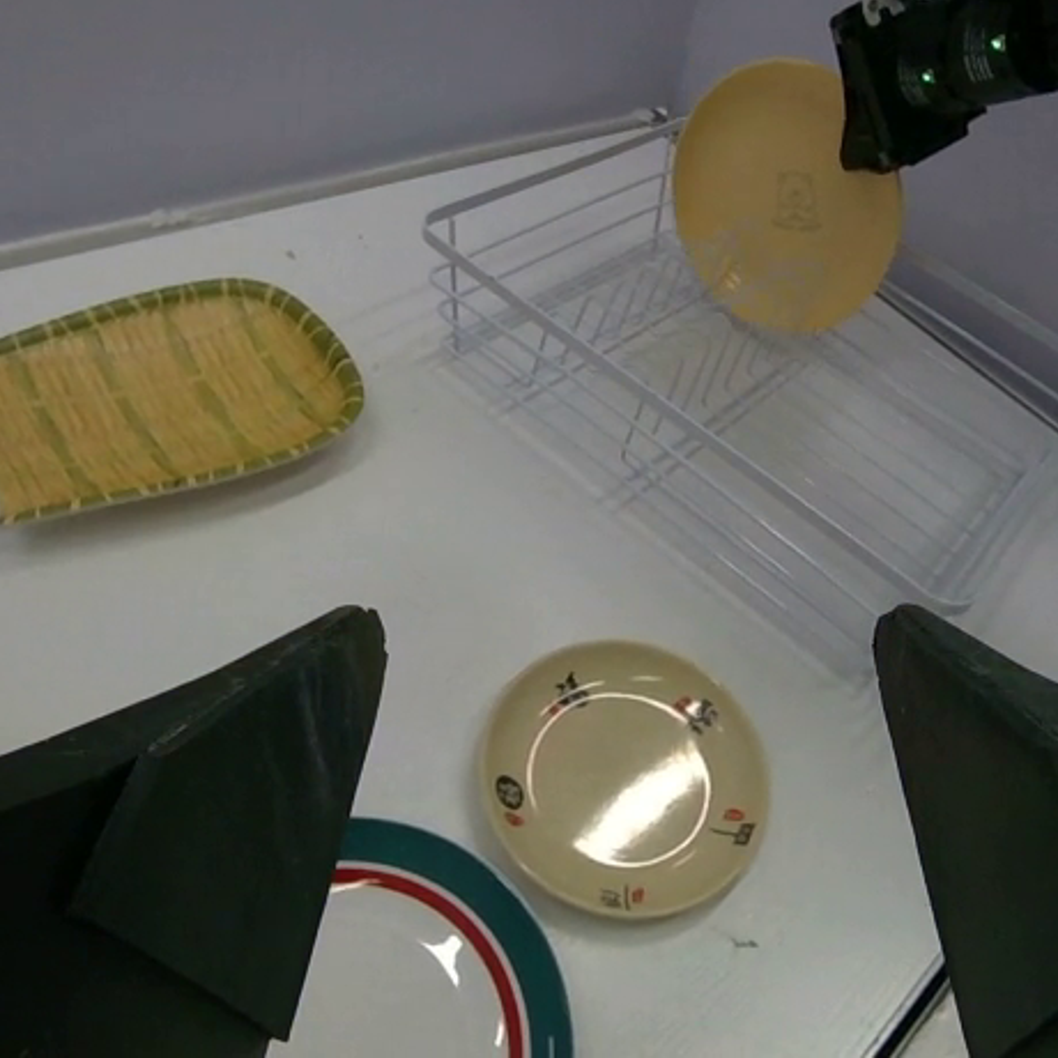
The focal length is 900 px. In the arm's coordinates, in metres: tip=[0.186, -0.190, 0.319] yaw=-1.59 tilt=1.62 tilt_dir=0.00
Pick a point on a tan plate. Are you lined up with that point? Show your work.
Tan plate: pixel (624, 783)
Where the gripper would land if it went straight down: (478, 1044)
Error right in the picture ≈ 0.059 m
Error up in the picture ≈ 0.124 m
Picture right, in the arm's axes = (cos(yaw), sin(yaw)) = (cos(-1.59), sin(-1.59)) = (-0.019, -1.000)
Picture up, in the arm's axes = (-sin(yaw), cos(yaw)) = (1.000, -0.019)
Move = error right · picture right + error up · picture up = 0.059 · (-0.019, -1.000) + 0.124 · (1.000, -0.019) = (0.123, -0.061) m
Target = tip + move = (0.186, -0.190) + (0.123, -0.061) = (0.309, -0.251) m
Distance to move = √(0.123² + (-0.061)²) = 0.137 m
Lined up (within 0.02 m)? 0.137 ≥ 0.02, so no
